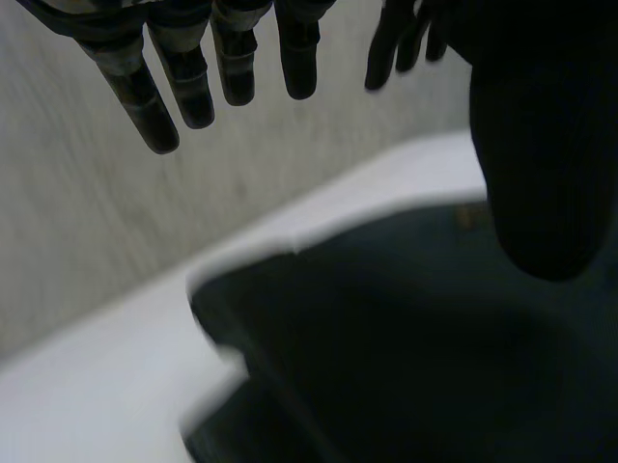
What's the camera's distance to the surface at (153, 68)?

Close to 0.594 meters.

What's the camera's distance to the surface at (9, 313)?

Close to 0.515 meters.

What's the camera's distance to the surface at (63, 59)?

Close to 0.530 meters.

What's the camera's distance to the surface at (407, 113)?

Close to 0.938 meters.

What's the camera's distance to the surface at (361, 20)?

Close to 0.831 meters.

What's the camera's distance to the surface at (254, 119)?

Close to 0.704 meters.

